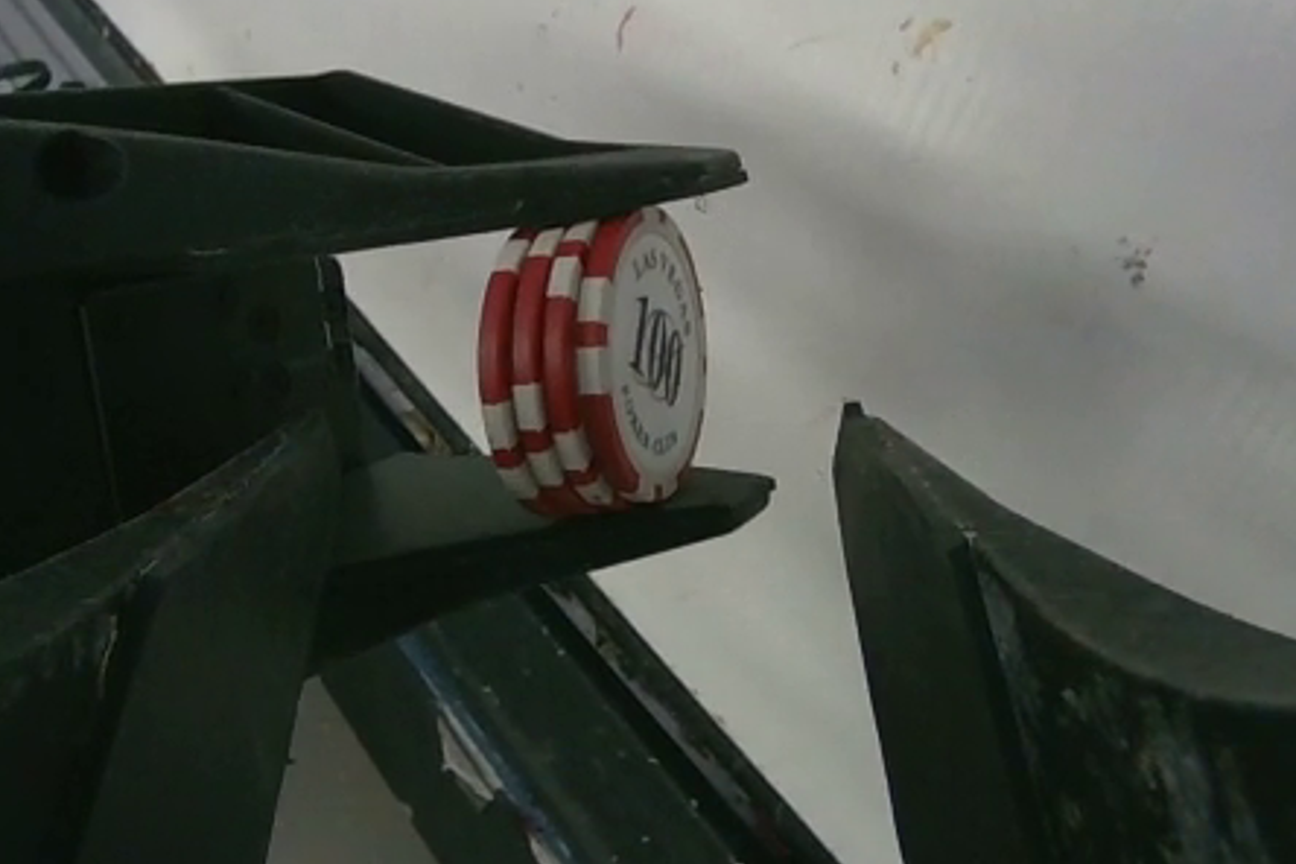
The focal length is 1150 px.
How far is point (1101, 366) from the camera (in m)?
0.21
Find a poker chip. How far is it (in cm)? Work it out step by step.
Pixel: (640, 354)
Edge pixels: (640, 211), (640, 500)
Apparent size = 500 - 211 = 289 px
Physical size: about 3.7 cm
Depth = focal length * physical size / apparent size = 1150 * 3.7 / 289 = 14.7 cm
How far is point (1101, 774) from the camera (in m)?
0.07
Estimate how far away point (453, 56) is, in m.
0.35
